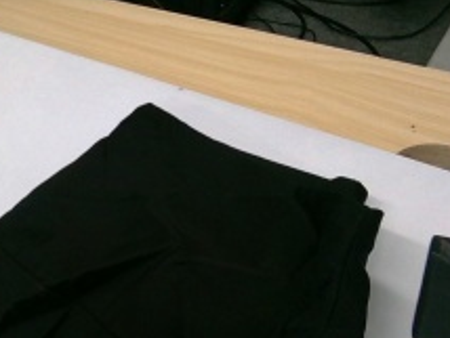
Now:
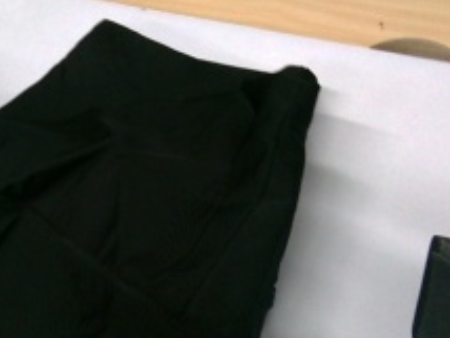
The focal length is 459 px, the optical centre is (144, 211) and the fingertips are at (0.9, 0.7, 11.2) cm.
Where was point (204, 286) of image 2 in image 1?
out of view
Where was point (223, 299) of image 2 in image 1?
out of view
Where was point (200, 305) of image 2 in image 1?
out of view
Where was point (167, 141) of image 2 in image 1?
[222, 245]
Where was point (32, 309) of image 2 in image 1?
out of view
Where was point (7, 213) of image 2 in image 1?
[56, 308]
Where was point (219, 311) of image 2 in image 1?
out of view
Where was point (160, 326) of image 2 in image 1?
out of view
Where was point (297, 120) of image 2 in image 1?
[362, 247]
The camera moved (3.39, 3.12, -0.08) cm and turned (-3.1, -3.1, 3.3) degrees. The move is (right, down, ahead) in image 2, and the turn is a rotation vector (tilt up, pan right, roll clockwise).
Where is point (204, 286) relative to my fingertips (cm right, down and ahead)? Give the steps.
Match in image 1: out of view, so can't triangulate
Depth ~ 14.5 cm
Right of the camera = (x - centre x) * depth / focal length = (204 - 144) * 14.5 / 459 = 1.9 cm
Down from the camera = (y - centre y) * depth / focal length = (286 - 211) * 14.5 / 459 = 2.4 cm
Offset = (right, down, depth) - fingertips = (1.9, 2.4, 14.5) - (0.9, 0.7, 11.2) = (1.0, 1.7, 3.3) cm
Between the fingers? no
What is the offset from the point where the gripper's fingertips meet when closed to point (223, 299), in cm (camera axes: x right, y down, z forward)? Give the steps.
Match in image 1: out of view, so can't triangulate
Depth ~ 14.1 cm
Right of the camera = (x - centre x) * depth / focal length = (223 - 144) * 14.1 / 459 = 2.4 cm
Down from the camera = (y - centre y) * depth / focal length = (299 - 211) * 14.1 / 459 = 2.7 cm
Offset = (right, down, depth) - fingertips = (2.4, 2.7, 14.1) - (0.9, 0.7, 11.2) = (1.5, 2.0, 2.9) cm
Between the fingers? no
